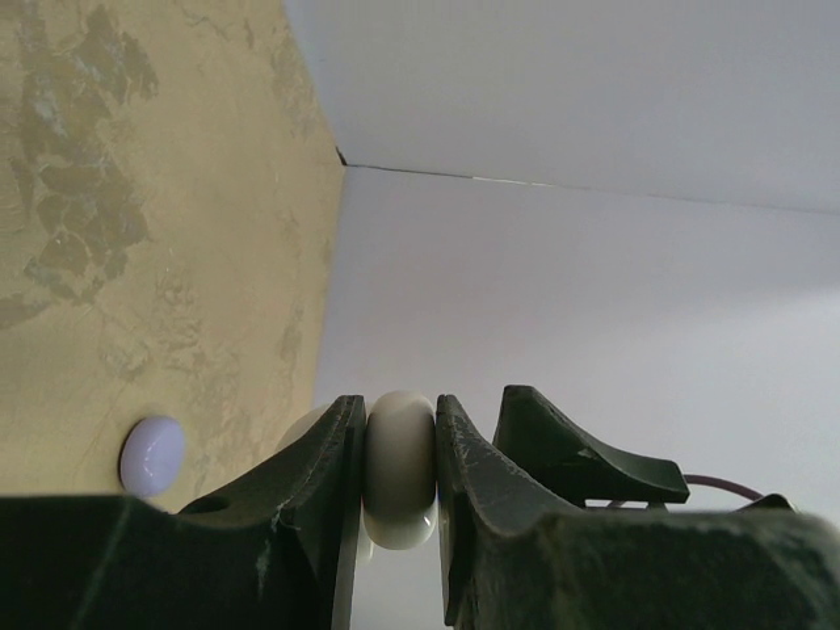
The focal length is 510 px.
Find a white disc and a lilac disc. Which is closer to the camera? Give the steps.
White disc: pixel (398, 486), depth ≈ 13.1 cm
Lilac disc: pixel (152, 452), depth ≈ 30.8 cm
Depths: 13.1 < 30.8
Closer: white disc
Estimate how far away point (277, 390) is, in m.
0.602
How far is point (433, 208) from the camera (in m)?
0.853
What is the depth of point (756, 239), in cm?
83.9
